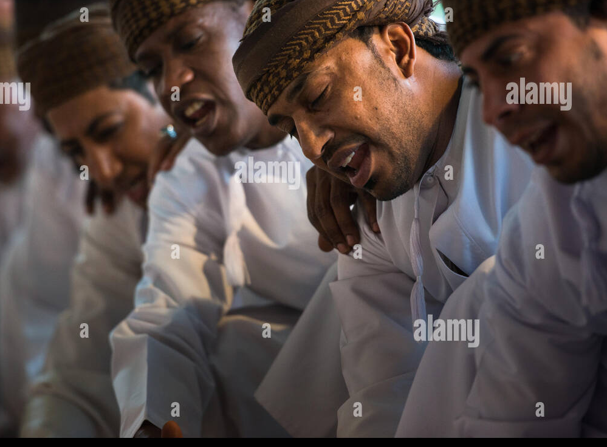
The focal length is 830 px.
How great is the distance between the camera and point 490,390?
1328 mm

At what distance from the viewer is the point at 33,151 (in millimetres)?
3328

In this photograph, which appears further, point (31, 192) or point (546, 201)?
point (31, 192)

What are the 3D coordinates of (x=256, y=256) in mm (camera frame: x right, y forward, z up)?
(-113, 2017, -80)

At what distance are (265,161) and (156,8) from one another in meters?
0.45

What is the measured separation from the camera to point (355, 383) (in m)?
1.62

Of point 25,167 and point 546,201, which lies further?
point 25,167

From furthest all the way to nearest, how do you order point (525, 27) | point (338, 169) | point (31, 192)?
point (31, 192), point (338, 169), point (525, 27)

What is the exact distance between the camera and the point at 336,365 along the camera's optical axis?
5.80 feet

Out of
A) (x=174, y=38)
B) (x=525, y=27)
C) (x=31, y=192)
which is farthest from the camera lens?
(x=31, y=192)

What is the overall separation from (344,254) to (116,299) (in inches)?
37.9

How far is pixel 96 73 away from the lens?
7.06 ft

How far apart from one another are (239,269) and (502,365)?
855 mm

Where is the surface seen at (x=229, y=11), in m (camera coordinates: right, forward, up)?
(-0.16, 1.80, 0.46)

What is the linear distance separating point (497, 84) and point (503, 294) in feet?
1.11

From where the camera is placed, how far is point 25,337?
2979mm

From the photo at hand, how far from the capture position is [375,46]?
4.59 feet

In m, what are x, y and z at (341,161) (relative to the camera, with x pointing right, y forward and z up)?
(0.06, 1.42, 0.11)

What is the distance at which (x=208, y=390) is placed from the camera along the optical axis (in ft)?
6.30

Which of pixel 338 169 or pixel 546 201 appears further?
pixel 338 169

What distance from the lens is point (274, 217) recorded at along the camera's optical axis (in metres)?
2.01

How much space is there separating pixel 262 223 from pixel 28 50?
0.82 metres

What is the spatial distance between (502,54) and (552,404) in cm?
55
